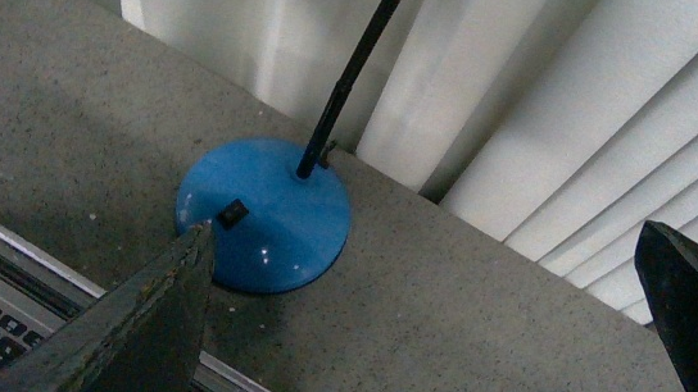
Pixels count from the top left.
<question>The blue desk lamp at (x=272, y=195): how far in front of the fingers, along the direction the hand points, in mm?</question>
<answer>245 millimetres.</answer>
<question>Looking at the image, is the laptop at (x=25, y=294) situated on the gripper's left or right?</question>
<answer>Left.</answer>
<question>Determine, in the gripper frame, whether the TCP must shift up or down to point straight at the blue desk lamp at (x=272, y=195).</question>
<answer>Down.</answer>
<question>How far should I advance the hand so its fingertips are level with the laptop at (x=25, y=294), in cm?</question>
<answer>14.9 centimetres.</answer>
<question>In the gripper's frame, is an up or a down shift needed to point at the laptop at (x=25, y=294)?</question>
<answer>Down.</answer>
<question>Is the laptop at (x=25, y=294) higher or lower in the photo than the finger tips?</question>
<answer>Lower.</answer>
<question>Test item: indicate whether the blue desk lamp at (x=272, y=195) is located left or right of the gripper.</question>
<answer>Left.</answer>
